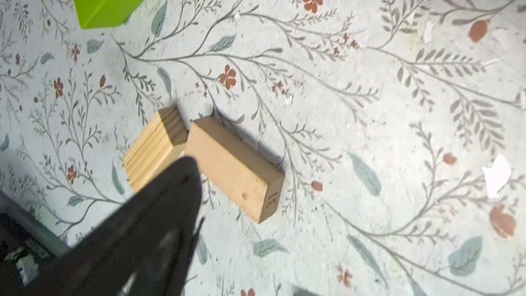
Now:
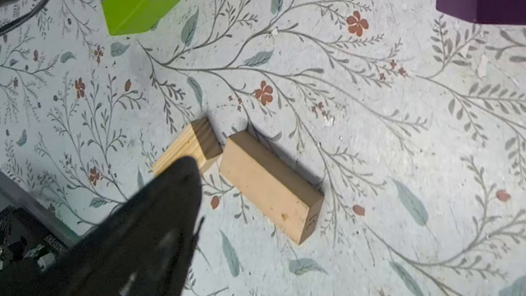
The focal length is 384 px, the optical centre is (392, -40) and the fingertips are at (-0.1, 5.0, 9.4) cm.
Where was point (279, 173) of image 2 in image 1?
[241, 155]
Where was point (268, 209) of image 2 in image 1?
[231, 191]
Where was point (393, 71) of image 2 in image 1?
[346, 44]
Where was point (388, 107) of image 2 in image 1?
[342, 80]
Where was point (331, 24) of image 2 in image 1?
[288, 4]
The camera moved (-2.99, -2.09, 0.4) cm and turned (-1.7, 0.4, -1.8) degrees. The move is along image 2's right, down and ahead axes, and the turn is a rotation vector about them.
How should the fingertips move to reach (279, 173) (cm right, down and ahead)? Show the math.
Same point in image 1: (241, 155)
Lens distortion: small
Corrected for the turn = (241, 155) rotated by (1.7, -0.4, 1.8) degrees = (234, 137)
Disparity in x = 234 - 279 = -45 px
Pixels from centre = 234 - 392 = -158 px
Depth = (focal length · move right - pixels from centre · move ahead) / disparity = (384 · (-2.99) - (-158) · 0.4) / (-45) = (-1148.16 - (-63.2)) / (-45) = -1084.96 / (-45) = 24.1 cm
Right of the camera ≈ -7.1 cm
Down from the camera ≈ 12.5 cm
Offset = (right, down, depth) - fingertips = (-7.1, 12.5, 24.1) - (-0.1, 5.0, 9.4) = (-7.0, 7.5, 14.7) cm
Between the fingers? no
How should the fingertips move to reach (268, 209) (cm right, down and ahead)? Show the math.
Same point in image 1: (231, 191)
Lens distortion: small
Corrected for the turn = (231, 191) rotated by (1.7, -0.4, 1.8) degrees = (224, 171)
Disparity in x = 224 - 268 = -44 px
Pixels from centre = 224 - 392 = -168 px
Depth = (focal length · move right - pixels from centre · move ahead) / disparity = (384 · (-2.99) - (-168) · 0.4) / (-44) = (-1148.16 - (-67.2)) / (-44) = -1080.96 / (-44) = 24.6 cm
Right of the camera ≈ -7.9 cm
Down from the camera ≈ 15.0 cm
Offset = (right, down, depth) - fingertips = (-7.9, 15.0, 24.6) - (-0.1, 5.0, 9.4) = (-7.8, 10.0, 15.2) cm
Between the fingers? no
